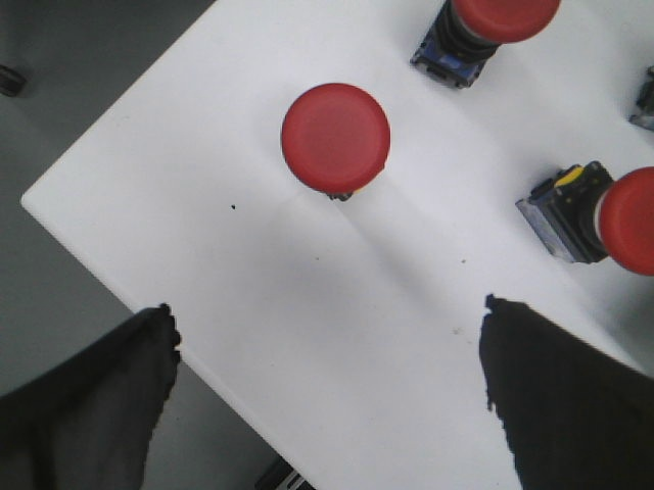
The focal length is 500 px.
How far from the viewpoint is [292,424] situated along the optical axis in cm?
25.0

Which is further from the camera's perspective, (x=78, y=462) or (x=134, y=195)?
(x=134, y=195)

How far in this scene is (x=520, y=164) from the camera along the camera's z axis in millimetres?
248

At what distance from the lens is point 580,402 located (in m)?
0.079

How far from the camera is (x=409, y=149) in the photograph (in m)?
0.246

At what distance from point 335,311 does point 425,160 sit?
87 mm

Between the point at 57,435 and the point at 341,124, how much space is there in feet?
0.417

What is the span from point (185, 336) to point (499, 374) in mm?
175

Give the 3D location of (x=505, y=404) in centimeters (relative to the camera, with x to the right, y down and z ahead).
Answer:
(3.7, 3.8, 10.6)

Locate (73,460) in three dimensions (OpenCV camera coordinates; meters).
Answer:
(-0.036, 0.034, 0.071)

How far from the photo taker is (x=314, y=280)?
248mm

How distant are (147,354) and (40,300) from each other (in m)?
1.010

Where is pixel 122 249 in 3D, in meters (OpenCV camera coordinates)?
(-0.100, 0.013, 0.244)

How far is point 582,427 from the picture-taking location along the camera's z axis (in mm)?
78

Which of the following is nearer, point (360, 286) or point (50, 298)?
point (360, 286)

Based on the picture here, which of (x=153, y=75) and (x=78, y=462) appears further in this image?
(x=153, y=75)

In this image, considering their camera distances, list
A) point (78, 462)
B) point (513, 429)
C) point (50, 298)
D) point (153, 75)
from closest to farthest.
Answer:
point (78, 462), point (513, 429), point (153, 75), point (50, 298)

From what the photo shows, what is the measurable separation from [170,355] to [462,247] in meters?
0.172

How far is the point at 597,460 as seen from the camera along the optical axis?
0.245 feet

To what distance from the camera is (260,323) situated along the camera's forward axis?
248 mm

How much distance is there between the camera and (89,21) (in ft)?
3.106

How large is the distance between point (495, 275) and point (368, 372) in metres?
0.079

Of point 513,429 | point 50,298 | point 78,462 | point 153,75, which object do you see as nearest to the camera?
point 78,462
